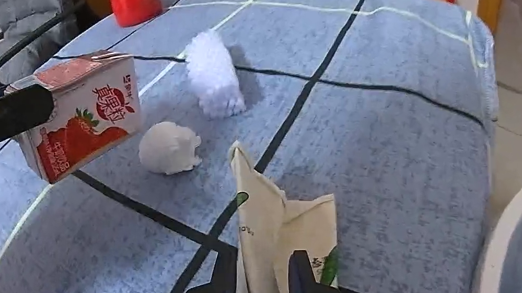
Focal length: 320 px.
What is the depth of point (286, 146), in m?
0.211
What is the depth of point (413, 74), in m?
0.240
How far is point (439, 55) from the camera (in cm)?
26.2
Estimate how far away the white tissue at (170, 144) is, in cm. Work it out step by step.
True span ≈ 3.5 cm
Opposite edges: (170, 121), (170, 174)
Span in pixels = 174 - 121 = 53 px
Distance = focal length × true span / span in pixels = 320 × 3.5 / 53 = 21.1 cm
